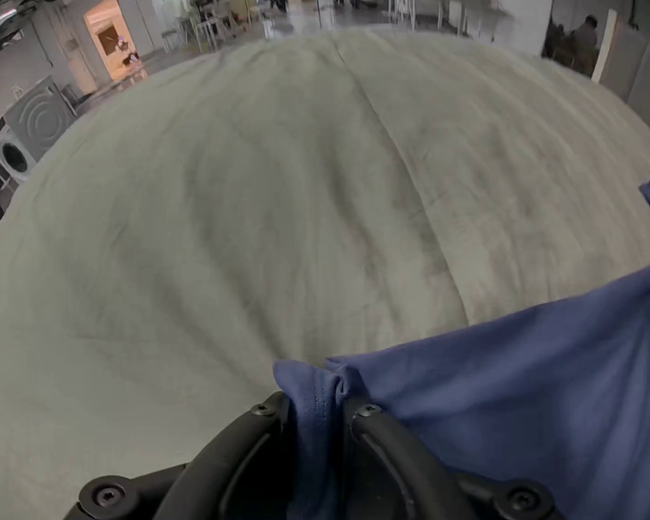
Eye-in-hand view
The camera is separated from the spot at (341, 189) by 0.157 m.
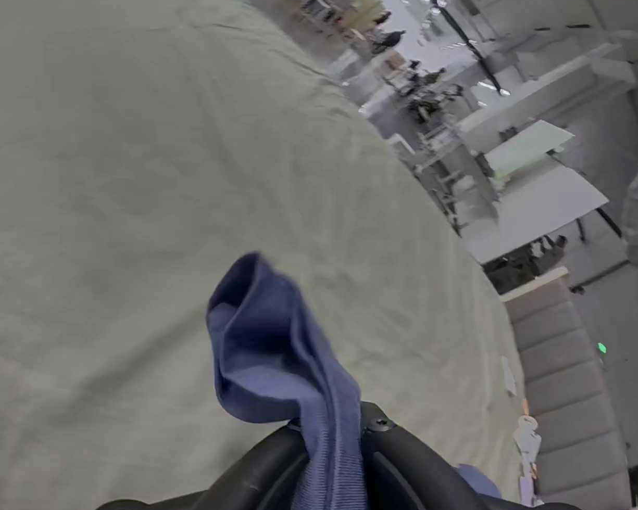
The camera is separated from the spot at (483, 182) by 3.292 m.
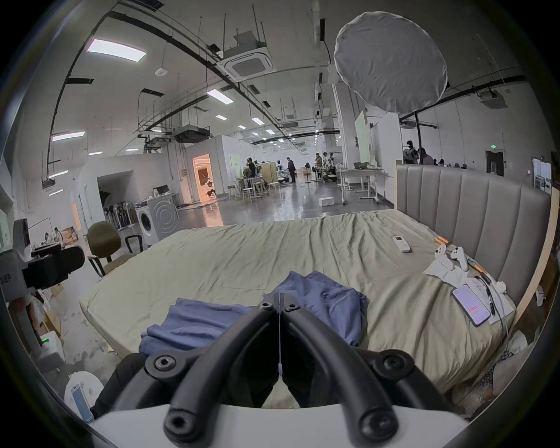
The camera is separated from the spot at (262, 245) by 0.873 m.
